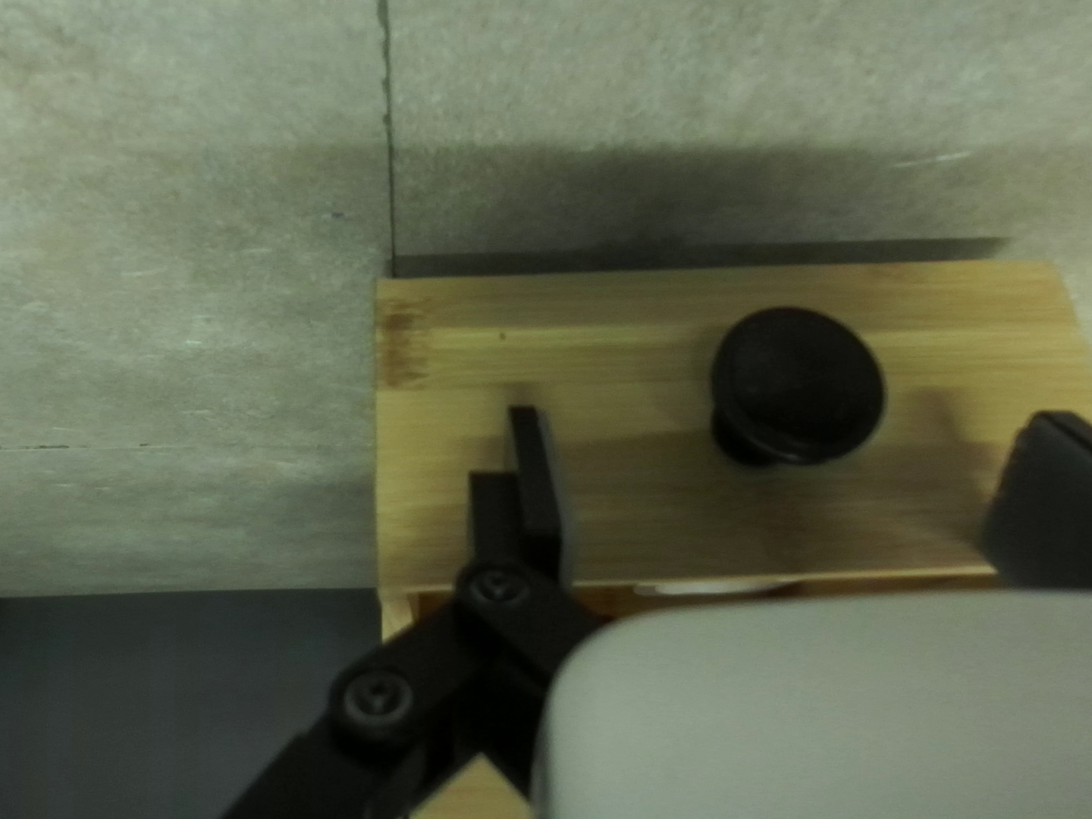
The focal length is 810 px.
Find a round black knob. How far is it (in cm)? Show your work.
Location: (799, 385)
Edges: (710, 387), (884, 384)
Span in pixels = √((884 − 710)² + (387 − 384)²) = 174 px
Real span ≈ 3.3 cm
Distance from the camera = focal length × real span / span in pixels = 810 × 3.3 / 174 = 15.4 cm
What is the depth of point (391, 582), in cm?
15.9
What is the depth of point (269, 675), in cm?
59.0
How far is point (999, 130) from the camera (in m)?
0.157
